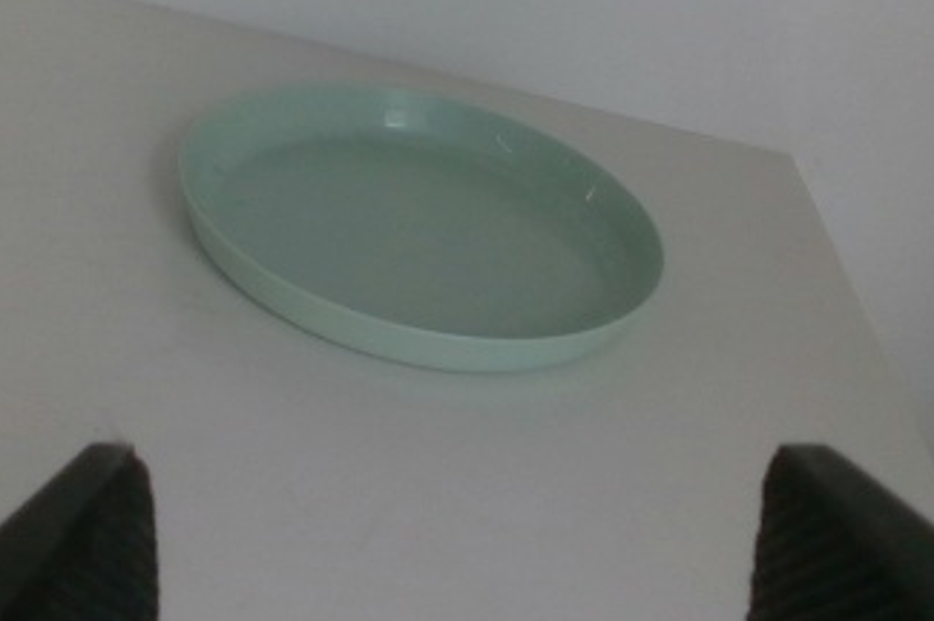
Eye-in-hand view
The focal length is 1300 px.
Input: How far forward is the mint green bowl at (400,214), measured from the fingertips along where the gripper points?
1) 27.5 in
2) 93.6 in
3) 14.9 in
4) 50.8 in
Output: 3) 14.9 in
